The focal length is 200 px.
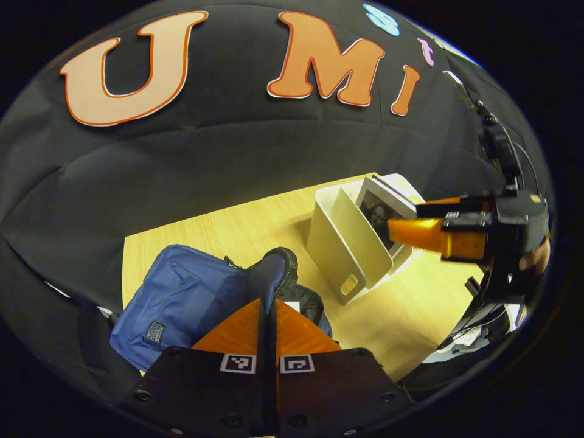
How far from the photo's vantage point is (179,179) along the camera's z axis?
43.0 centimetres

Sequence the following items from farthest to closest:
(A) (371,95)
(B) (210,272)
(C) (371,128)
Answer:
(C) (371,128) > (A) (371,95) > (B) (210,272)

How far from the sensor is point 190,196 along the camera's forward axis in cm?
49.3

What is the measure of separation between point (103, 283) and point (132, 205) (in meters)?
0.337

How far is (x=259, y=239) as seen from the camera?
21.29 inches

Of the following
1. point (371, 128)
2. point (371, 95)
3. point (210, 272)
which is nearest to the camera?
point (210, 272)

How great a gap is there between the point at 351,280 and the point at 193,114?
511 millimetres

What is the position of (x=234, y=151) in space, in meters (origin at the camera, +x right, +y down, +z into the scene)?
(-0.140, -0.197, 0.450)

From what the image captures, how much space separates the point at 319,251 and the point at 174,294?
0.343m

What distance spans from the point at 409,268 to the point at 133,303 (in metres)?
0.698

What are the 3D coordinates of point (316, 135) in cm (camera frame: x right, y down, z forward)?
(8.2, -28.3, 53.8)

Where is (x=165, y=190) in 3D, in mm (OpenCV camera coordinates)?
(-331, -90, 429)

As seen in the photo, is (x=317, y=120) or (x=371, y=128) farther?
(x=371, y=128)

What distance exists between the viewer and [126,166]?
12.27 inches

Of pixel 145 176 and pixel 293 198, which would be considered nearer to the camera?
pixel 145 176

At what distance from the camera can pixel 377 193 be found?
40.0cm

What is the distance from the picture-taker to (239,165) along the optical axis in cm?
49.8

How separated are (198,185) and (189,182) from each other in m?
0.028

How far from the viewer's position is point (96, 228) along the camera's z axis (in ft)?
1.108

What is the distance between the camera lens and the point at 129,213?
0.407 metres

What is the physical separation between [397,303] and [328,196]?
1.209 feet

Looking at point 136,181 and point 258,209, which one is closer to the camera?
point 136,181

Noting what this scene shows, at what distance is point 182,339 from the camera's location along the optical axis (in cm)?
22.5
